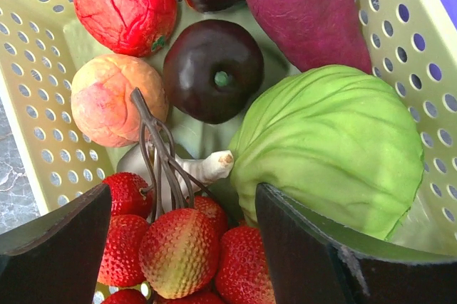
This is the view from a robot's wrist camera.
Input: Which object has less sideways clearance from the picture's right border, the peach or the purple sweet potato?
Output: the purple sweet potato
Input: If the peach were pushed to the left in the image, would it end up nearer the photo's centre?
Output: no
Input: Was the camera aimed too far right to have the purple sweet potato centred?
Output: no
Input: The basket at pixel x=40, y=45 would fall on which page of a book spread, left or right, if the image is printed mirrored?
Output: right
